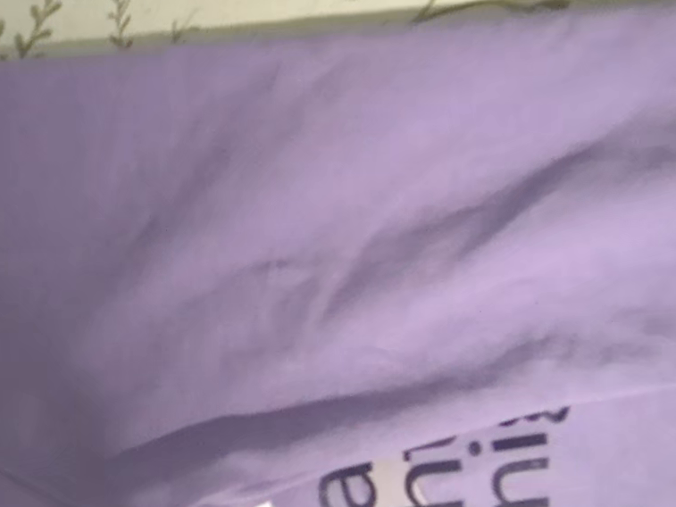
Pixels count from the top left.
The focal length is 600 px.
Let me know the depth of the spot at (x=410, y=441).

The z-distance from the camera to the spot at (x=410, y=441) is 15.0 centimeters.

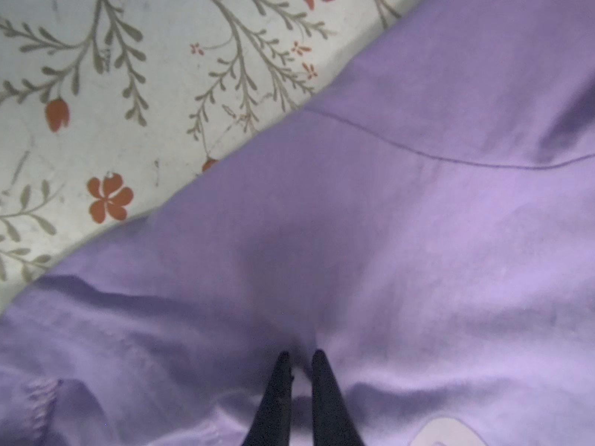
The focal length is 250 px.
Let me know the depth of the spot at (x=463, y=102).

The z-distance from the camera to the spot at (x=463, y=102) is 8.4 centimeters.

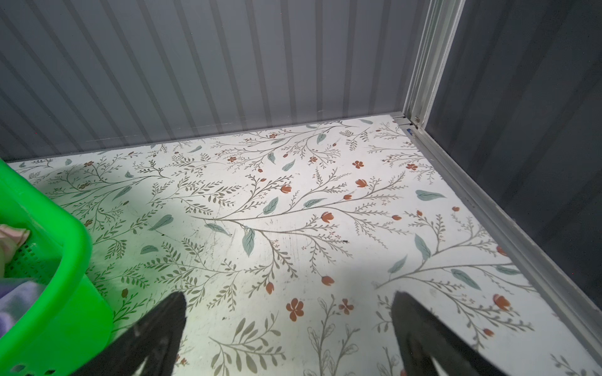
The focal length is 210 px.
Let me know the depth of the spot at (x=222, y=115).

The z-distance from the camera to the spot at (x=222, y=115) is 45.8 centimeters.

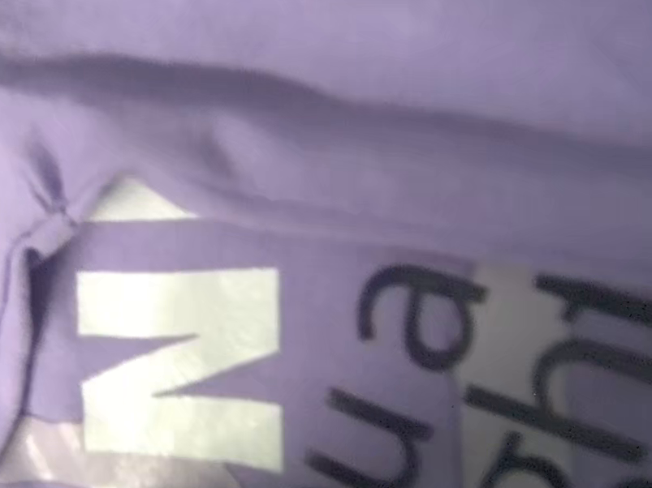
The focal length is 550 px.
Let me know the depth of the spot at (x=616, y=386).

The z-distance from the camera to the spot at (x=616, y=386) is 7.6 centimeters.

